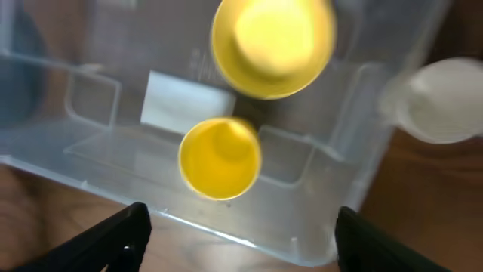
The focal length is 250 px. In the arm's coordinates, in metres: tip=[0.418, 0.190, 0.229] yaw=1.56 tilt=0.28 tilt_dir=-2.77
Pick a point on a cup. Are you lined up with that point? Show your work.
Cup: at (219, 157)
Where the gripper would land: (256, 146)
Error right in the picture ~ -0.045 m
Error up in the picture ~ -0.024 m
Picture right, in the arm's axes = (cos(yaw), sin(yaw)) = (cos(1.56), sin(1.56)) = (0.011, 1.000)
Picture up, in the arm's axes = (-sin(yaw), cos(yaw)) = (-1.000, 0.011)
Move = error right * picture right + error up * picture up = -0.045 * (0.011, 1.000) + (-0.024) * (-1.000, 0.011) = (0.024, -0.045) m
Goal = tip + move = (0.418, 0.190) + (0.024, -0.045) = (0.442, 0.145) m
Length of the move = sqrt(0.024**2 + (-0.045)**2) = 0.051 m
Lined up (within 0.02 m)? 0.051 >= 0.02, so no
